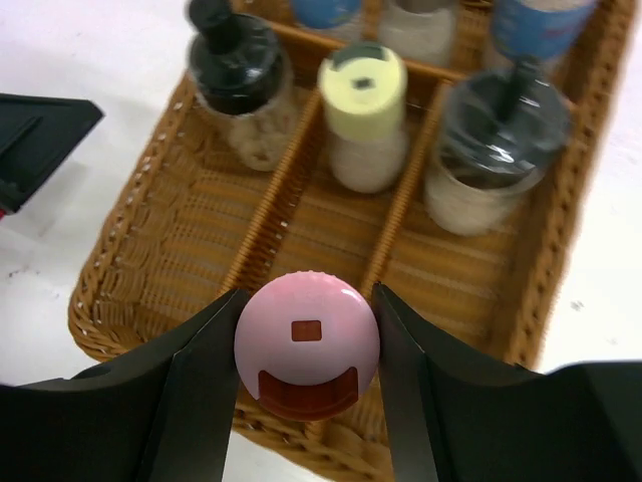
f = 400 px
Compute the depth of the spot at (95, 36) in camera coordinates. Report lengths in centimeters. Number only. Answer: 40.4
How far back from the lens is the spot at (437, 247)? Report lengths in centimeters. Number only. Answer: 29.8
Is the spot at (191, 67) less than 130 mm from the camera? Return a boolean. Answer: false
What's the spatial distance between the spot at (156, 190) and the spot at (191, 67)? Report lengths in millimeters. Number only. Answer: 105
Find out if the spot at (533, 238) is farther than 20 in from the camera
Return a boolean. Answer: false
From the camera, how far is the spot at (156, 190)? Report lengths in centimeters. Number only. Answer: 30.3
